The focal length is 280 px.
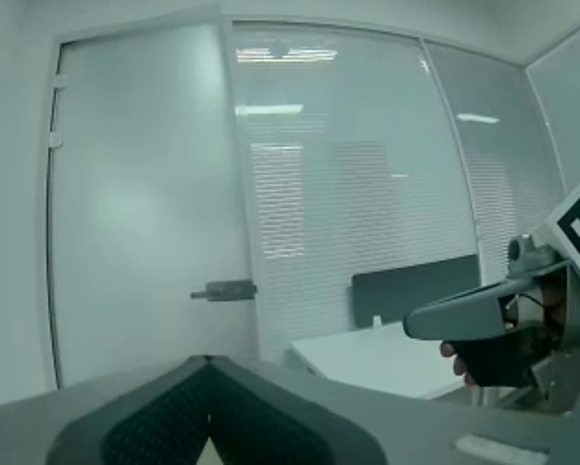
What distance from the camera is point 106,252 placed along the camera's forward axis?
3.171ft

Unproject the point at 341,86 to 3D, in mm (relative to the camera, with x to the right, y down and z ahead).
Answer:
(282, -719, 1340)

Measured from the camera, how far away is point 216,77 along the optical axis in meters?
1.17

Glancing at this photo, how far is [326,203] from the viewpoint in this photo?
1248 millimetres

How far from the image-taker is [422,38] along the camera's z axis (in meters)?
1.53

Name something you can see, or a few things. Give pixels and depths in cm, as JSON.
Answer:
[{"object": "door", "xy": [144, 218], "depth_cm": 102.3}]

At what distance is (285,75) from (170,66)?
0.56 metres

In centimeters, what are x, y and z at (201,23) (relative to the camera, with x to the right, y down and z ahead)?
(-39.0, -108.2, 117.5)

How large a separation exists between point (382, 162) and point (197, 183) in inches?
34.12

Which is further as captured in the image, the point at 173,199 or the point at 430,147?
the point at 430,147

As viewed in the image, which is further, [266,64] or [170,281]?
[266,64]

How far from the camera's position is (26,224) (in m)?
0.84

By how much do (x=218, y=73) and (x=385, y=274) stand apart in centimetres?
118.3

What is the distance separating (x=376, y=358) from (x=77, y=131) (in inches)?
58.99

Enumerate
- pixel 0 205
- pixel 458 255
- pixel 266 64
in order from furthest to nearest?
pixel 458 255 > pixel 266 64 > pixel 0 205

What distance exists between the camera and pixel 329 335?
1174 mm

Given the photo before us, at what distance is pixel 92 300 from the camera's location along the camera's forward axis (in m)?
0.93

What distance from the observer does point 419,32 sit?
5.025ft
